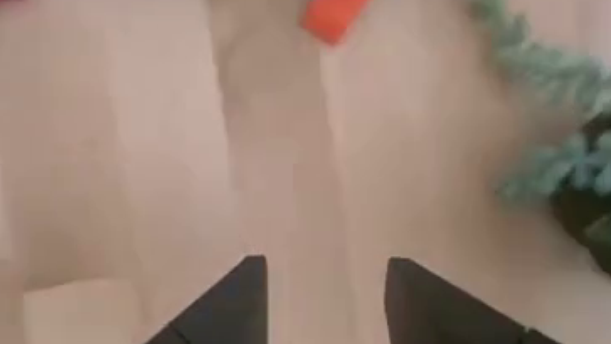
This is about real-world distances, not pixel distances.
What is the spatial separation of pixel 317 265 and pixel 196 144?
73 mm

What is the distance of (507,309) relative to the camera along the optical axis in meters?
0.263

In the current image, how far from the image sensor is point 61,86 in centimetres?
20.9

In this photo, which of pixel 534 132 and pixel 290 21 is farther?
pixel 534 132

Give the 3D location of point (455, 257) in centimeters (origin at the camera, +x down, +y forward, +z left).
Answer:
(3.9, 25.6, -6.9)

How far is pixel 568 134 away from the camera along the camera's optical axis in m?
0.280

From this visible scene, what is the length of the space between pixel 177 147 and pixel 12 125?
2.49 inches

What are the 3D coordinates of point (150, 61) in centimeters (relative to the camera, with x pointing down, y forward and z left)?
(-4.5, 22.1, 6.3)

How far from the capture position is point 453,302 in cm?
8.3

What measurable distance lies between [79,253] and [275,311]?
0.082 meters

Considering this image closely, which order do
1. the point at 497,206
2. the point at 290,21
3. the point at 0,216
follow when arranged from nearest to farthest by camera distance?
the point at 0,216 → the point at 290,21 → the point at 497,206

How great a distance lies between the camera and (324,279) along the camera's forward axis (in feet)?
0.772

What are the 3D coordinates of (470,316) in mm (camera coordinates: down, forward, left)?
(21, 79, -23)

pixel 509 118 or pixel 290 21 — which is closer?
pixel 290 21

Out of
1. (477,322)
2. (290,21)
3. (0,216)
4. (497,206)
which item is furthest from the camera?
(497,206)

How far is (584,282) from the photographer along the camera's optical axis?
0.278 meters

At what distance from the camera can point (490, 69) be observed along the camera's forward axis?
0.891 feet

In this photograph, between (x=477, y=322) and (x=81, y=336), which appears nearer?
(x=477, y=322)

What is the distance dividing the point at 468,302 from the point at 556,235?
21.5 cm

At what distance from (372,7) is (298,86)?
0.052m

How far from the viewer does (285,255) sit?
23.1cm

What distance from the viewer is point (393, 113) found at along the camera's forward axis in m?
0.254

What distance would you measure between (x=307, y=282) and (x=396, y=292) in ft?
0.456
